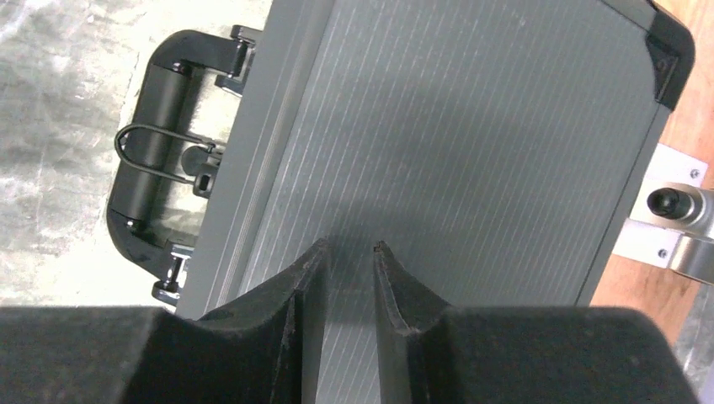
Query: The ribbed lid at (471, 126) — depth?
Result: Approx. 6.5 inches
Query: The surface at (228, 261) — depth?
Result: Approx. 5.9 inches
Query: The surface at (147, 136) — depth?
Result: Approx. 8.1 inches
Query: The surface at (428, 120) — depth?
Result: Approx. 6.4 inches
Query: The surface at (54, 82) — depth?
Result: Approx. 8.1 inches
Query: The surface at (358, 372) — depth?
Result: Approx. 6.6 inches
